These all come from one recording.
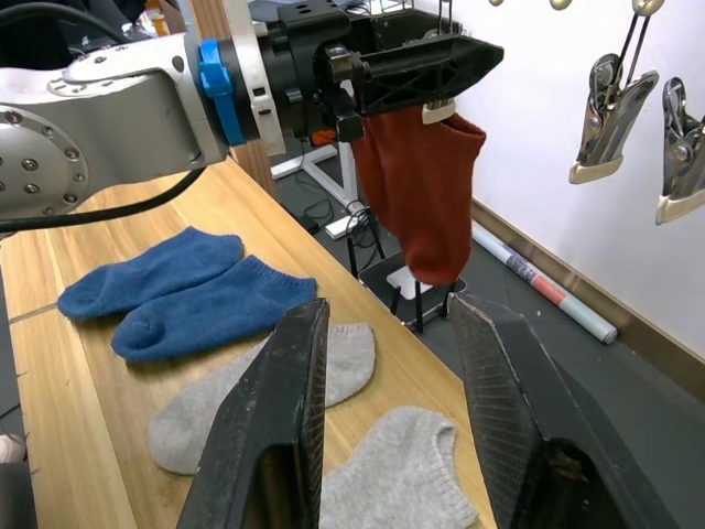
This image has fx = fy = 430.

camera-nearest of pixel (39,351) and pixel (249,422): pixel (249,422)
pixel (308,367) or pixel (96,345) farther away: pixel (96,345)
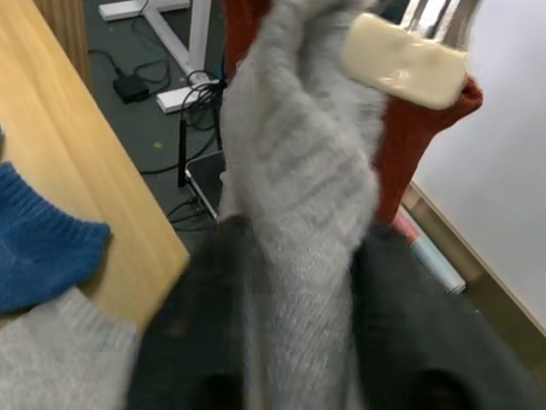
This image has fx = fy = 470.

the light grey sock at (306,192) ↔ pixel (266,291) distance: 2 cm
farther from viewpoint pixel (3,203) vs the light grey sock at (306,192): pixel (3,203)
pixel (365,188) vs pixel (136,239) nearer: pixel (365,188)
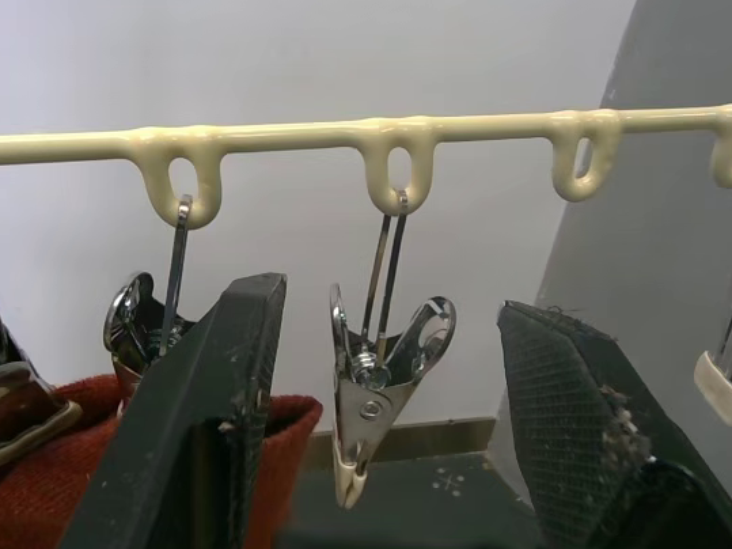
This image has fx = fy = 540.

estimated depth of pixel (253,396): 7 cm
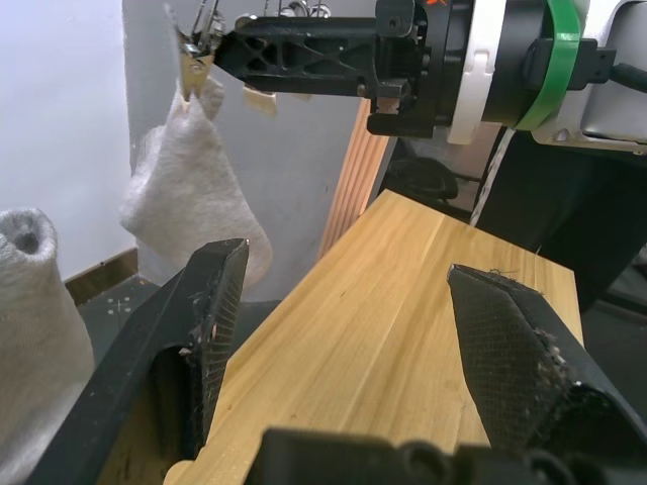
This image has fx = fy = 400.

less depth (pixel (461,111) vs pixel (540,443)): pixel (540,443)
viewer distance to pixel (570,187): 81 cm
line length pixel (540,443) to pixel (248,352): 31 cm
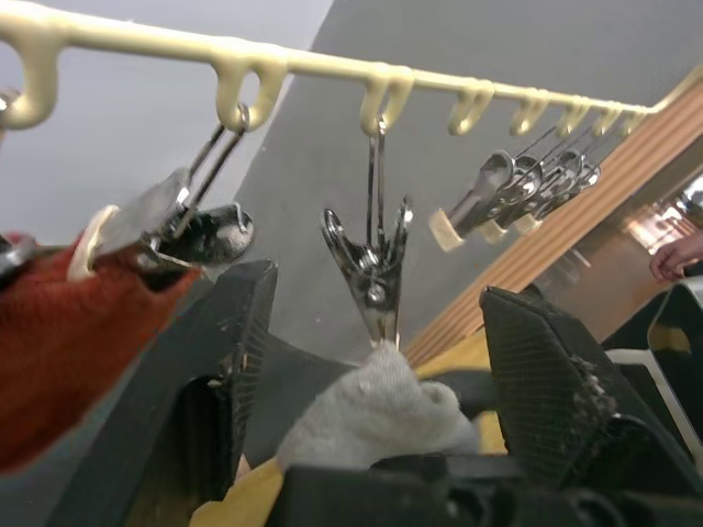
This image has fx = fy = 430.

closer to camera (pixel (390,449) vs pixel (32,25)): pixel (32,25)
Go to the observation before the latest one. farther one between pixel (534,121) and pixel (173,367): pixel (534,121)
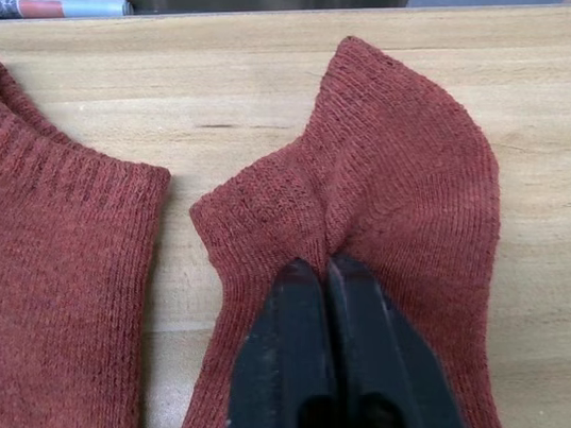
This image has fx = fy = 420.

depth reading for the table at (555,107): 14 cm
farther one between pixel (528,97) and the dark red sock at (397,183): pixel (528,97)
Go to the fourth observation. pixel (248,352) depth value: 35 cm
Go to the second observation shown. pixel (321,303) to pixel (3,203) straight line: 24 cm
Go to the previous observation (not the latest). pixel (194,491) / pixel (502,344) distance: 7 cm
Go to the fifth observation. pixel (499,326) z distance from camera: 10 cm
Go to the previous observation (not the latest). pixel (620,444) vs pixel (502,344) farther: pixel (502,344)
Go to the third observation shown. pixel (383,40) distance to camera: 54 cm
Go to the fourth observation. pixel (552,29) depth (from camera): 13 cm
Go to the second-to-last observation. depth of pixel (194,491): 7 cm
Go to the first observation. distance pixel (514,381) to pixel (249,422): 4 cm
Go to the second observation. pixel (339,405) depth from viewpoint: 8 cm
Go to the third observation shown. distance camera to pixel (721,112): 16 cm
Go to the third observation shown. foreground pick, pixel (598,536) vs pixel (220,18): pixel (598,536)
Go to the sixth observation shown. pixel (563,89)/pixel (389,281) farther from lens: pixel (563,89)
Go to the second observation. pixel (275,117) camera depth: 8 cm
